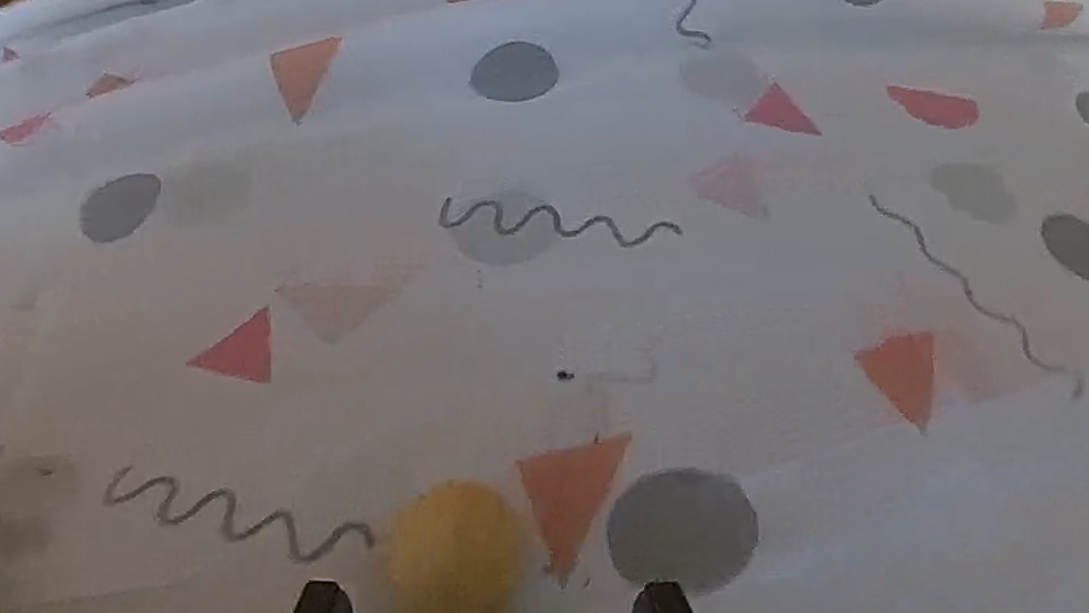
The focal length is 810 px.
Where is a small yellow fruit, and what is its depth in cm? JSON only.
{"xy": [453, 557], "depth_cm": 14.1}
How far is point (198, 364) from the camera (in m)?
0.202
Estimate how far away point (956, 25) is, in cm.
25.5
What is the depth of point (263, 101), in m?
0.256
